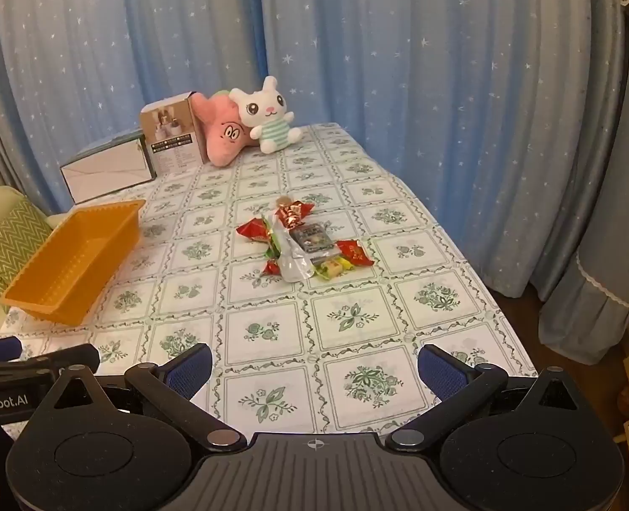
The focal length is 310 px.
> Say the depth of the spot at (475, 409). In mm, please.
62 millimeters.
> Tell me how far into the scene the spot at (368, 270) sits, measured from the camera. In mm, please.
397 millimeters.
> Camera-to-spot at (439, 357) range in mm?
106 millimeters.
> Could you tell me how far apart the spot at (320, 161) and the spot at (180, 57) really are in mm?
644 millimeters.
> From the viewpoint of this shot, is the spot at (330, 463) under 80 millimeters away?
Yes.
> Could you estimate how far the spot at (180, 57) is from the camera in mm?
813 millimeters.
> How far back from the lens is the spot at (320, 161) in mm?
672 millimeters.
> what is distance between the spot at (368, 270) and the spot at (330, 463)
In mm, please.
355 millimeters.
